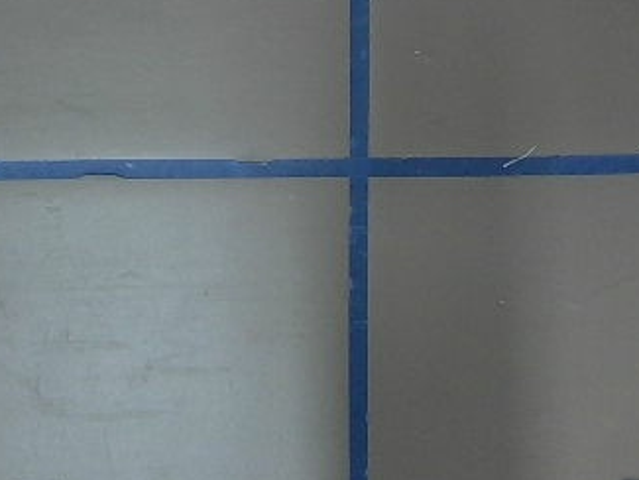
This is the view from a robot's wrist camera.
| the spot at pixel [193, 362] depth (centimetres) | 48 |
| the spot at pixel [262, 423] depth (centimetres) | 48 |
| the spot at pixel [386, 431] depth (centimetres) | 49 |
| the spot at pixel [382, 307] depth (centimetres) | 48 |
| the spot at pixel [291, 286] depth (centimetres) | 47 |
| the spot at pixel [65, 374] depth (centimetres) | 48 |
